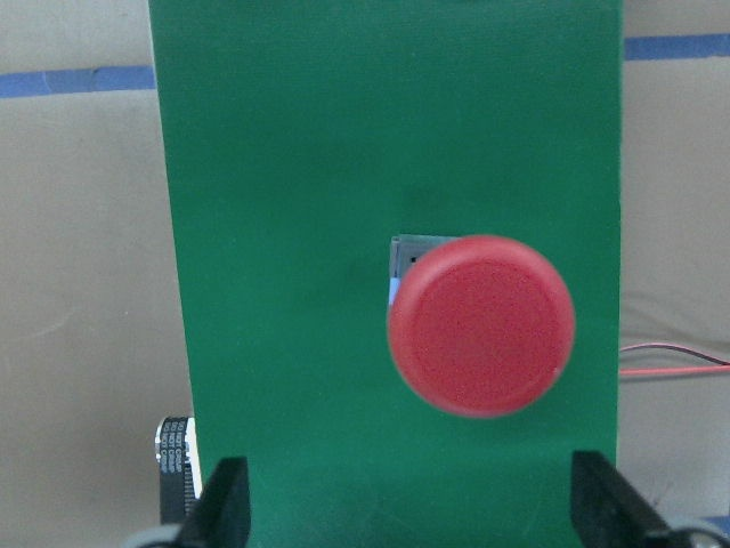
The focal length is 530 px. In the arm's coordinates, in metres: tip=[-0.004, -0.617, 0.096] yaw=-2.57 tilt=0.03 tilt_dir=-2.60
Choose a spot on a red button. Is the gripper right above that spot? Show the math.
Red button: pixel (483, 316)
Going straight down, the gripper lands at: (398, 427)
Error right in the picture ≈ 0.019 m
Error up in the picture ≈ 0.047 m
Picture right, in the arm's axes = (cos(yaw), sin(yaw)) = (cos(-2.57), sin(-2.57)) = (-0.841, -0.541)
Picture up, in the arm's axes = (-sin(yaw), cos(yaw)) = (0.541, -0.841)
Move = error right × picture right + error up × picture up = 0.019 × (-0.841, -0.541) + 0.047 × (0.541, -0.841) = (0.009, -0.050) m
Goal = tip + move = (-0.004, -0.617) + (0.009, -0.050) = (0.005, -0.667) m
Length of the move = √(0.009² + (-0.050)²) = 0.051 m
Lined up (within 0.02 m)? 0.051 ≥ 0.02, so no
